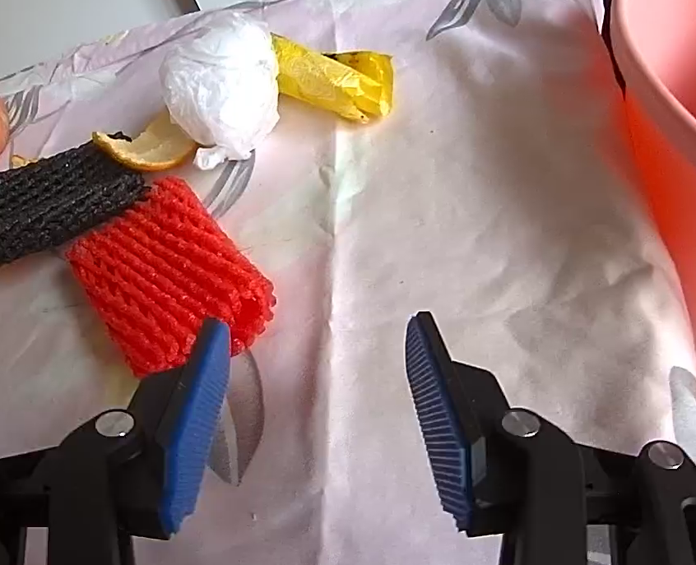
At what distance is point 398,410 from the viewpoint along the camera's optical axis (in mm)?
152

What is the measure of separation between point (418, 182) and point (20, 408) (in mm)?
197

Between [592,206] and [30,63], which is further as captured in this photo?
[30,63]

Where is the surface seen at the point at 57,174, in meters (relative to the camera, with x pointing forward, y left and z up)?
(0.234, 0.155, 0.053)

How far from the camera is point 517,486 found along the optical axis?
74mm

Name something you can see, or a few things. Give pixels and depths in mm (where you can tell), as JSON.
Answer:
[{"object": "yellow wrapper", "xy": [339, 80], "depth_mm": 209}, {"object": "red foam net", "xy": [165, 281]}, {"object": "black foam net", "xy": [50, 207]}, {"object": "pale flowered tablecloth", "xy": [479, 232], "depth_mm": 178}, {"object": "crumpled white plastic bag", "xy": [223, 92], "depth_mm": 201}]

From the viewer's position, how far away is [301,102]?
0.796 ft

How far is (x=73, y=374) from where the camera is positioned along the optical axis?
7.45 inches

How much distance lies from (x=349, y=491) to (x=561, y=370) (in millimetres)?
71

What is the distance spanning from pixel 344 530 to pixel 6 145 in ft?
1.19

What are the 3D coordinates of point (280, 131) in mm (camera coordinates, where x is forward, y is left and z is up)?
(238, 33, 74)

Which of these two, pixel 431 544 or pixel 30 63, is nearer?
pixel 431 544

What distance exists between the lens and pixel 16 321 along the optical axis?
213mm

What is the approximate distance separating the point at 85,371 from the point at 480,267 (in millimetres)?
161

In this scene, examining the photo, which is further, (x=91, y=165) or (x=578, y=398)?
(x=91, y=165)

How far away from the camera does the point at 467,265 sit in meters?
0.17

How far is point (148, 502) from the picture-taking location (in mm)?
68

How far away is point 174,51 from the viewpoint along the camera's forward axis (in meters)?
0.21
